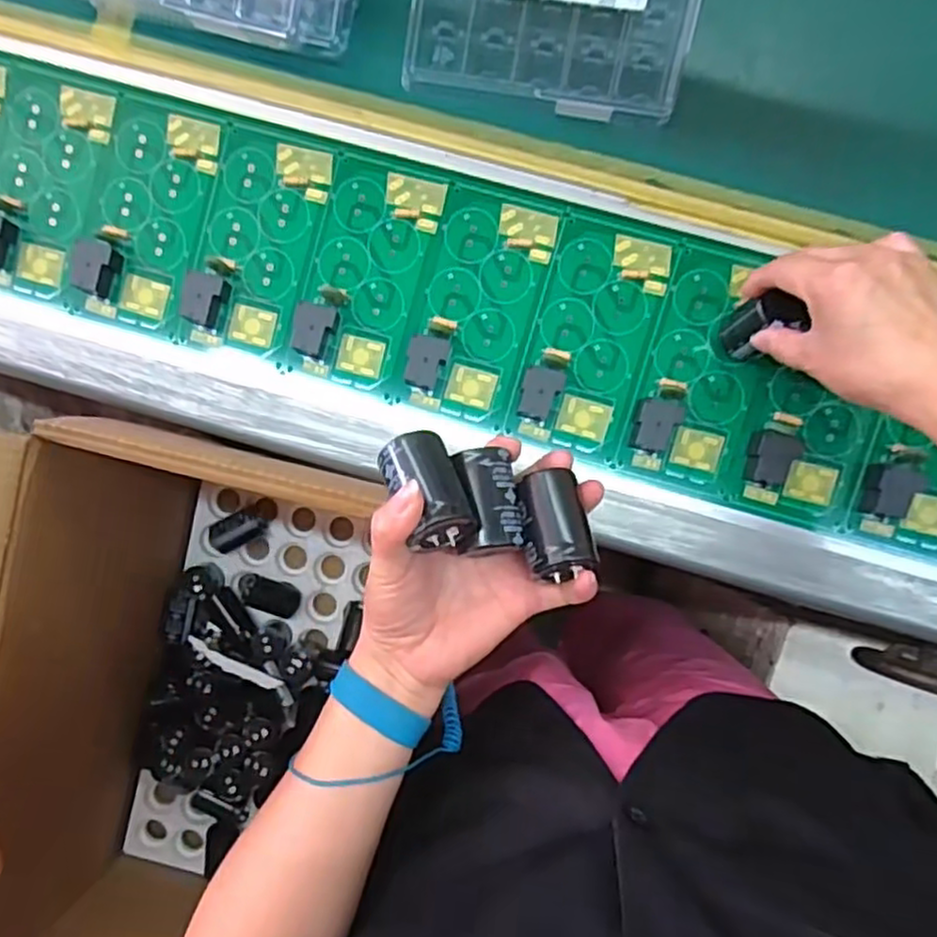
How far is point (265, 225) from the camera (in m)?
0.476
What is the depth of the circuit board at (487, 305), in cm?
48.0
